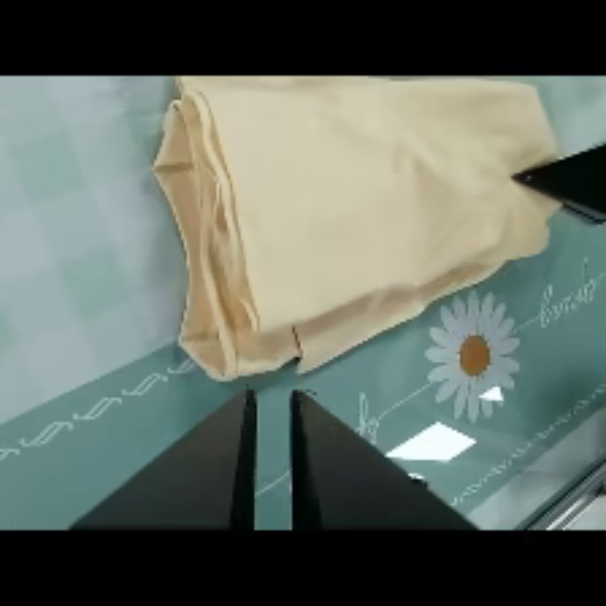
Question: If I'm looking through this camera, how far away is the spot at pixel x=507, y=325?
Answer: 619 mm.

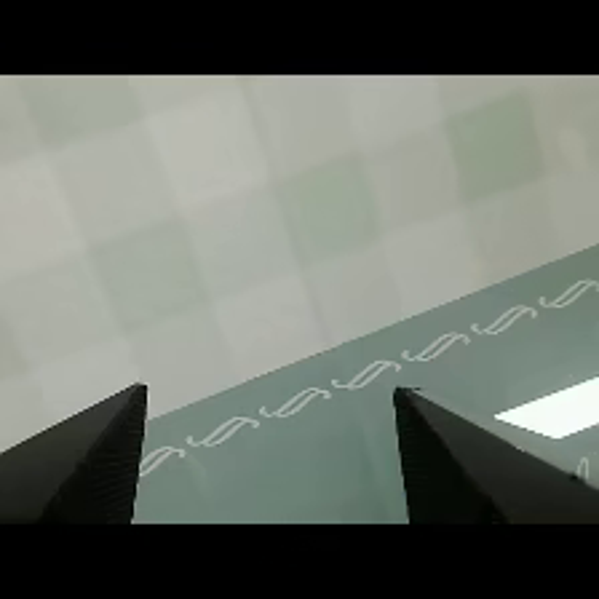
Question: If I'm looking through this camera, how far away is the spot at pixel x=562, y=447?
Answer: 327 mm.

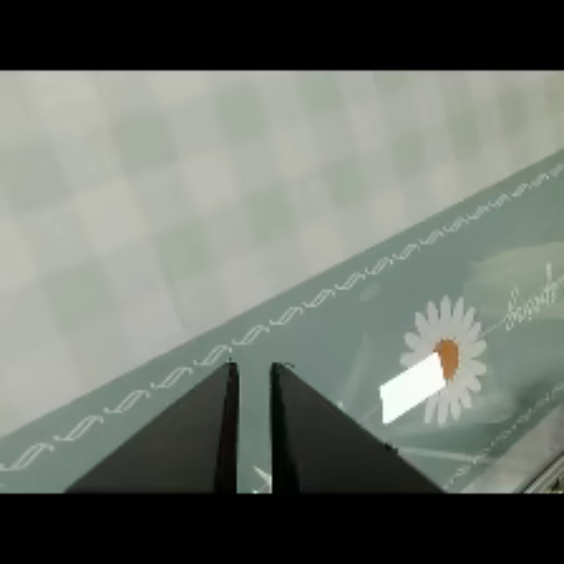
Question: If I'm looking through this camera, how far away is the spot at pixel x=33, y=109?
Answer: 365 mm.

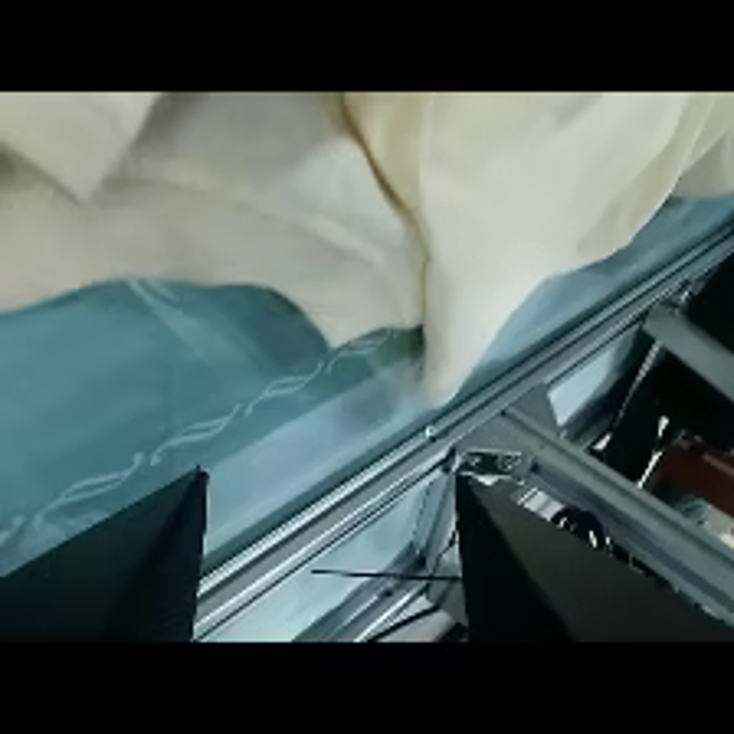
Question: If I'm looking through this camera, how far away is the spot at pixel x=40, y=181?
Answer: 150 mm.

